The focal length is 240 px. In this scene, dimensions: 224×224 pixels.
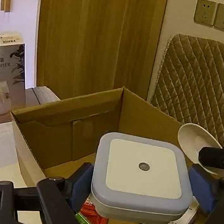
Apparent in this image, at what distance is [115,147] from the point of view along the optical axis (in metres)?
0.15

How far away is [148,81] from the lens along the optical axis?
3.260ft

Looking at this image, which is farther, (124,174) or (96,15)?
(96,15)

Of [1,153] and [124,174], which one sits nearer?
[124,174]

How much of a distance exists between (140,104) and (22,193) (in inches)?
12.81

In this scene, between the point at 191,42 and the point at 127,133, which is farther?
the point at 191,42

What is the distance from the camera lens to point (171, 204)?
0.393 feet

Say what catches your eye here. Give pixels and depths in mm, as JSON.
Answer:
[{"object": "wood-grain panel", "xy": [109, 3], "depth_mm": 693}, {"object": "quilted cushion", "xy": [214, 89], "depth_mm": 697}]

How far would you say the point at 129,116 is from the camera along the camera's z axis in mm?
438

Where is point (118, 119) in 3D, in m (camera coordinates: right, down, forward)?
(0.013, 0.015, 0.463)

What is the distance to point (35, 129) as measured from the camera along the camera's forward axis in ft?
1.16

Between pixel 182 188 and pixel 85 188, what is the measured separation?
55mm

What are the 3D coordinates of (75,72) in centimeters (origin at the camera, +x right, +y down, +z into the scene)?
(-11.8, -12.5, 74.4)

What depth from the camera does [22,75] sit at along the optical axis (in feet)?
1.58

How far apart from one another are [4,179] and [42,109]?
14.9 cm

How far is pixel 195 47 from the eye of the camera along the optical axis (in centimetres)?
73.7

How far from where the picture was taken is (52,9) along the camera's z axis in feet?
1.96

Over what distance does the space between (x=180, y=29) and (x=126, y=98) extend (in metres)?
0.53
